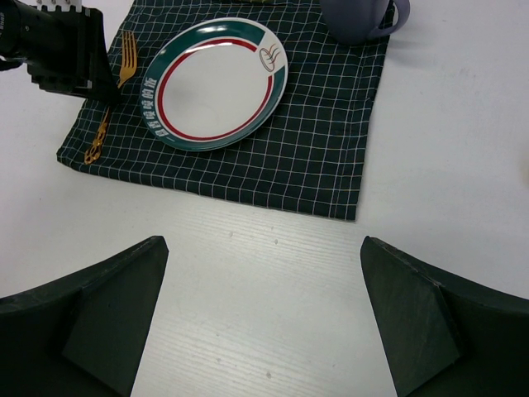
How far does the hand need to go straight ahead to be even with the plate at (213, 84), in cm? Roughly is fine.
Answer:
About 31 cm.
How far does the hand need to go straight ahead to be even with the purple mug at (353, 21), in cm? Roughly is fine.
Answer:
About 30 cm.
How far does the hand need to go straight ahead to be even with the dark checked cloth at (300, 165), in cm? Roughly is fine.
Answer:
About 19 cm.
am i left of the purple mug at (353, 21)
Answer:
Yes
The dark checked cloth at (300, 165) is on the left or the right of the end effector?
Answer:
That's right.
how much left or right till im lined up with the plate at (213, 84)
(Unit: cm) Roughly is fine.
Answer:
Best guess: 7 cm left.
